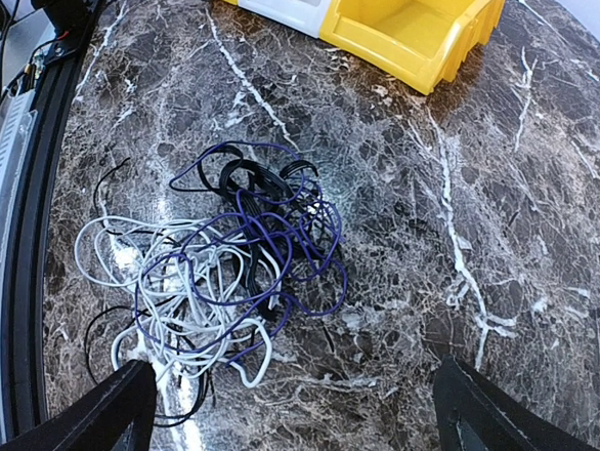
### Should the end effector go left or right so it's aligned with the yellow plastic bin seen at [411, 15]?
right

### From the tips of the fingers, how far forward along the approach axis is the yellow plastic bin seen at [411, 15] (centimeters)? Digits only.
34.8

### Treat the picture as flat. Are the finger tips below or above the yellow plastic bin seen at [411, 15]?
below

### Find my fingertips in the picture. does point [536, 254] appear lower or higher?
higher

